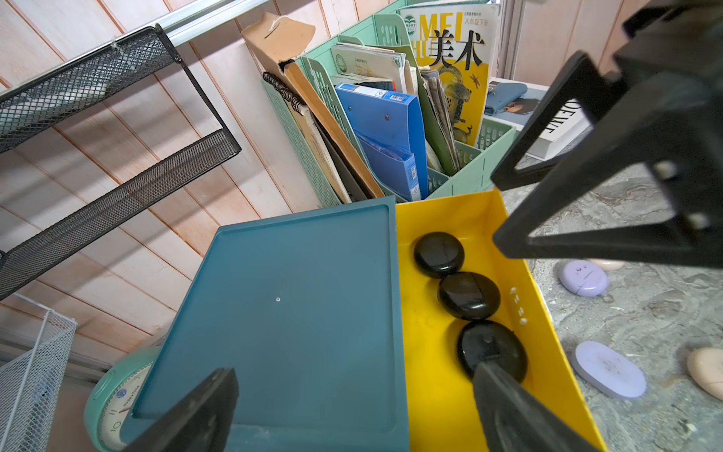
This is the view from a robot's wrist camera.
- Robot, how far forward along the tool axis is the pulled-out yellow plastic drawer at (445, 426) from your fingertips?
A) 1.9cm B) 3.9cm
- B
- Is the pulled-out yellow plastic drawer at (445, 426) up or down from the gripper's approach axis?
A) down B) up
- A
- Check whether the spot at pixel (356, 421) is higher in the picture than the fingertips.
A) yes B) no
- B
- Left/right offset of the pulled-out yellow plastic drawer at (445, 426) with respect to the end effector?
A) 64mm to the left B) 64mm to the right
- B
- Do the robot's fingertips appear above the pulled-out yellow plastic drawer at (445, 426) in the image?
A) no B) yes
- B
